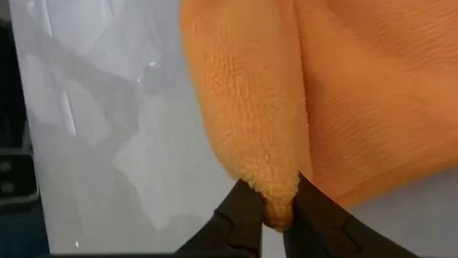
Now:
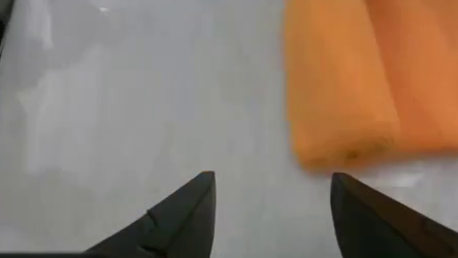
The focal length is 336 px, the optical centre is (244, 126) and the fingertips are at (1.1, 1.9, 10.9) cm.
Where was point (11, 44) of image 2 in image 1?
[44, 165]
